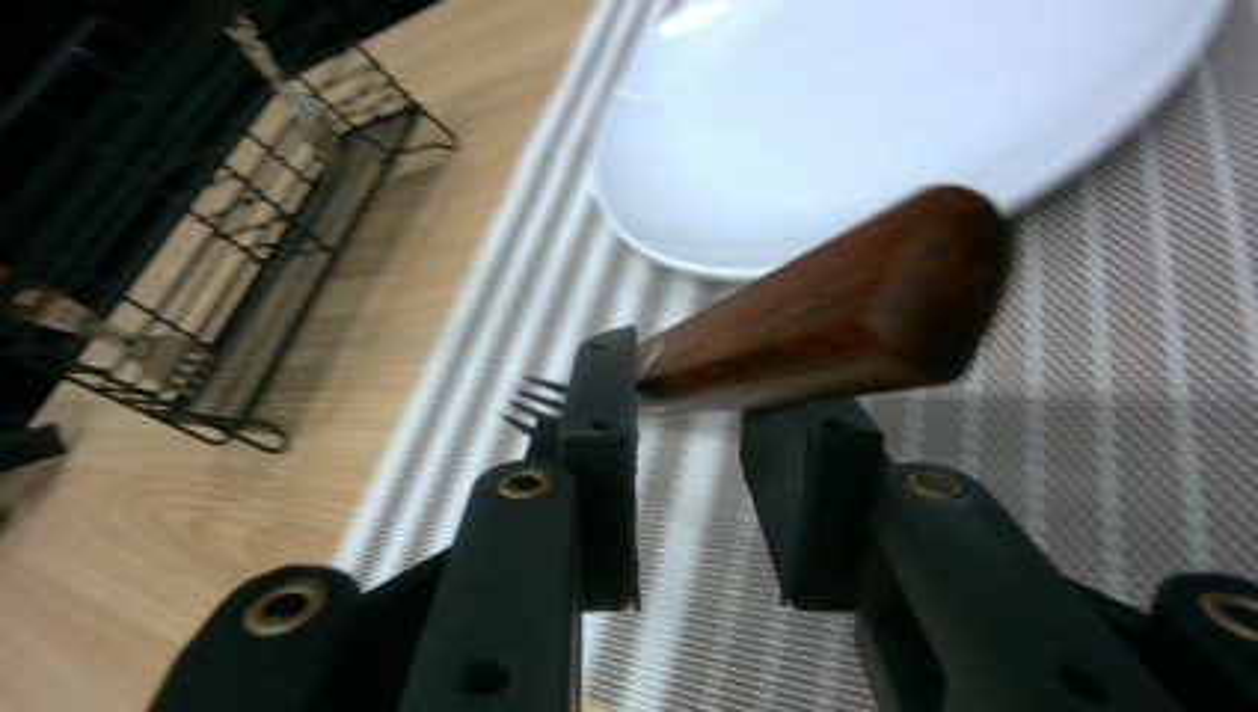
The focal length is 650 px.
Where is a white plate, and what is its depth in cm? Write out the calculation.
Location: (802, 108)
Endpoints: (600, 139), (1120, 139)
Size in the image = 1120 − 600 = 520 px
Actual size ≈ 17.9 cm
Distance = focal length × actual size / size in the image = 650 × 17.9 / 520 = 22.4 cm
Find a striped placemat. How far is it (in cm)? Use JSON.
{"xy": [1099, 416], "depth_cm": 13.8}
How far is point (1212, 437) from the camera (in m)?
0.126
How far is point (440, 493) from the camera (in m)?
0.234
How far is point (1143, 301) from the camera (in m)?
0.146
